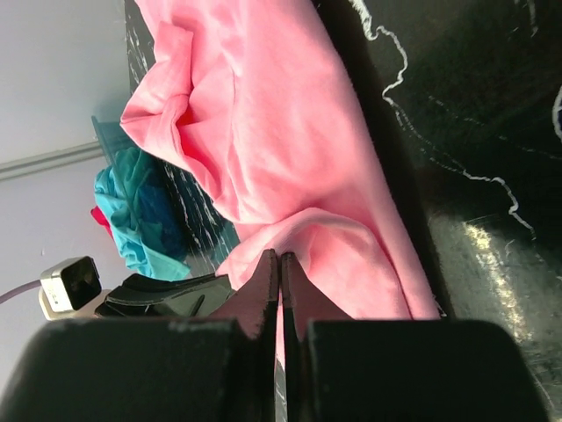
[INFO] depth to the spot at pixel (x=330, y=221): 6 inches
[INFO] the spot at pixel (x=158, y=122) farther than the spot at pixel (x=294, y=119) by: 4 inches
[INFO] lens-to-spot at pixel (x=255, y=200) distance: 8 inches
